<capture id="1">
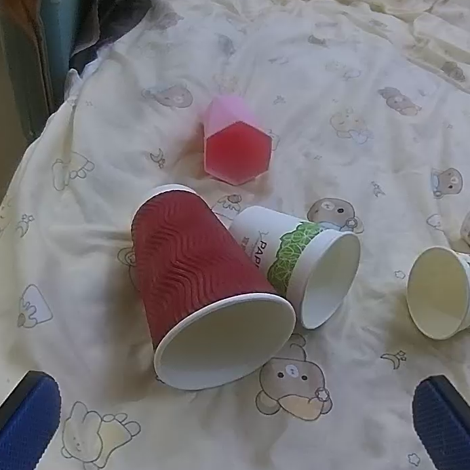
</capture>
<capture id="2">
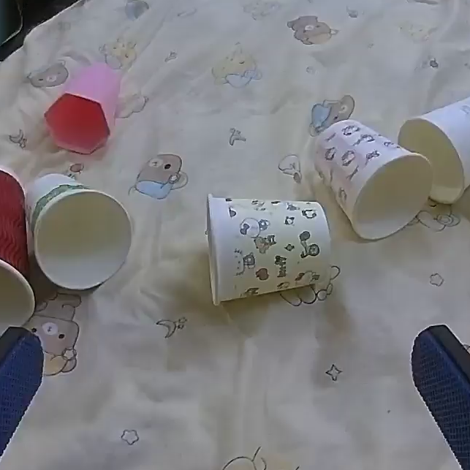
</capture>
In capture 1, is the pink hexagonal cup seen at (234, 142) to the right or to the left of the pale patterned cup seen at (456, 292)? left
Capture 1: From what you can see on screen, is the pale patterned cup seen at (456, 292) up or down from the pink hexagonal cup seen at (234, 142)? down
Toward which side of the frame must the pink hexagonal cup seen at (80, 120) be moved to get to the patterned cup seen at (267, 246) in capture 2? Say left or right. right
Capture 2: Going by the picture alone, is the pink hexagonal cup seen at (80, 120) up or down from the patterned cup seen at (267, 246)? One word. up
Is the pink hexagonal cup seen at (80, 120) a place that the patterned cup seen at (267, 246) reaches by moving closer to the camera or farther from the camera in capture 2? farther
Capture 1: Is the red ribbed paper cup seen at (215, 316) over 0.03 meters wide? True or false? true
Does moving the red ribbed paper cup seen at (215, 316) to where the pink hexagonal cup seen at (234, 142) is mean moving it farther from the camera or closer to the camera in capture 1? farther
